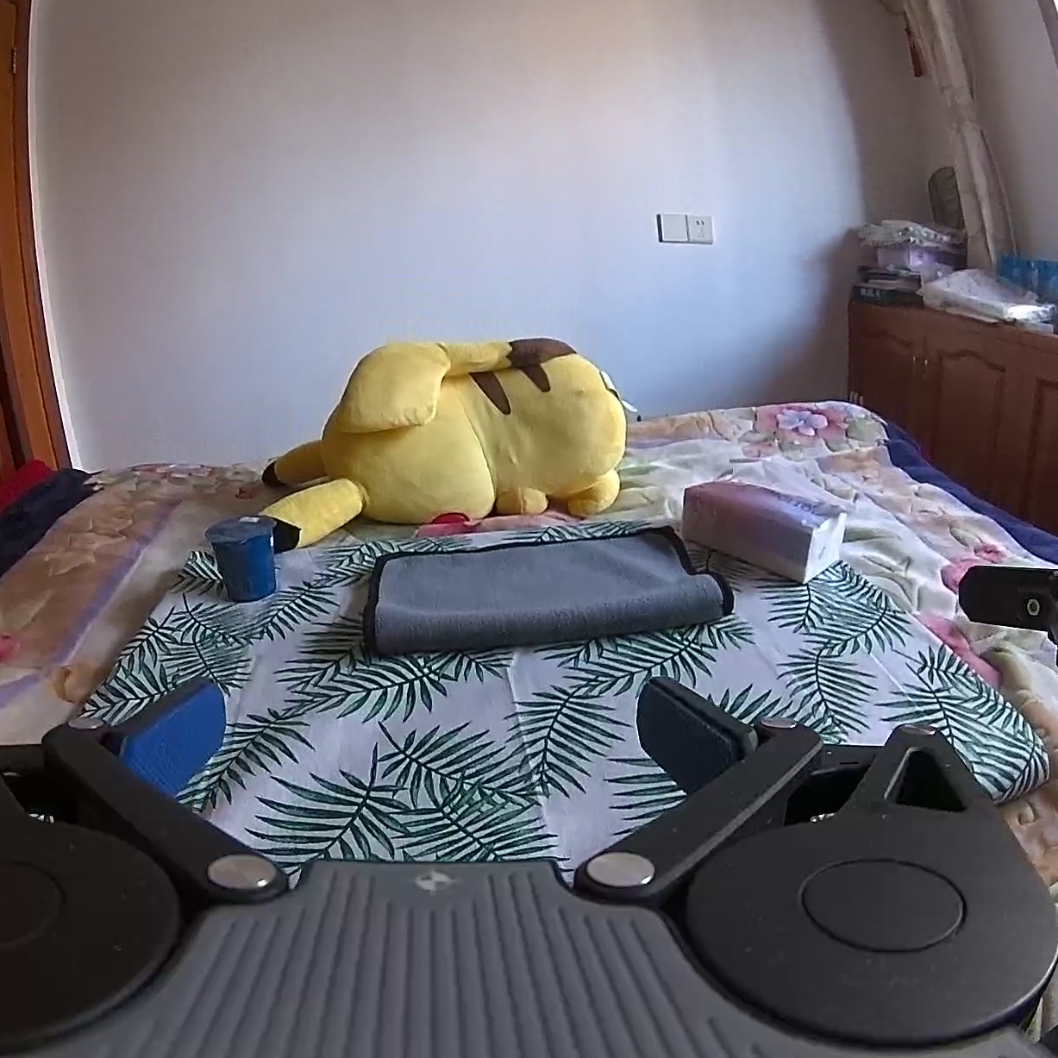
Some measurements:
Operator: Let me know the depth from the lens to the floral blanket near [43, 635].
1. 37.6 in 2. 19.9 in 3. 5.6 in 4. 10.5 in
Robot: 2
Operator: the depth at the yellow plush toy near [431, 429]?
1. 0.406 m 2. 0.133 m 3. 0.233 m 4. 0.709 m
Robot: 4
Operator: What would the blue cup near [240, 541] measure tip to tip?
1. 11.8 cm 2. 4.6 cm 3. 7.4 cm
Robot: 3
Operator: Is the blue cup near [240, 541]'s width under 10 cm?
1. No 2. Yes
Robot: 2
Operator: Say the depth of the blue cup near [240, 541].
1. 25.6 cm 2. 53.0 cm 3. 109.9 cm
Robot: 2
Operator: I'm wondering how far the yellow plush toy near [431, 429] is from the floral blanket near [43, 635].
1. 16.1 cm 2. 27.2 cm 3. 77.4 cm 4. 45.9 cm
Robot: 4
